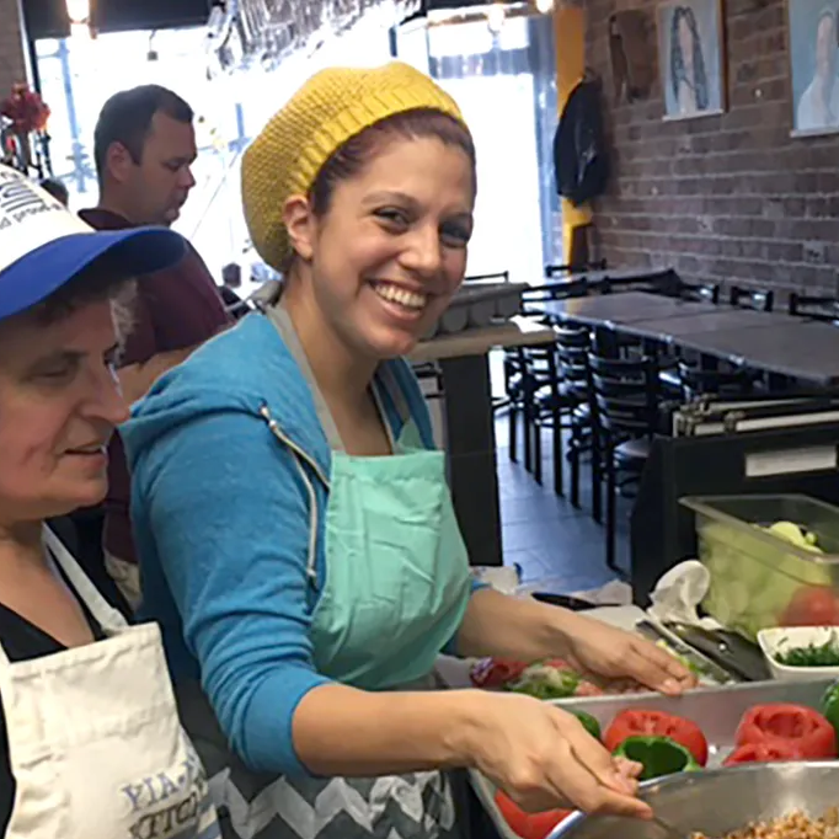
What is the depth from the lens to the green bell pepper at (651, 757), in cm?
162.6
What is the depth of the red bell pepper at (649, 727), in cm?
173.1
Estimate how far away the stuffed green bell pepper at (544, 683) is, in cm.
194.3
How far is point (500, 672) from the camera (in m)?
2.039
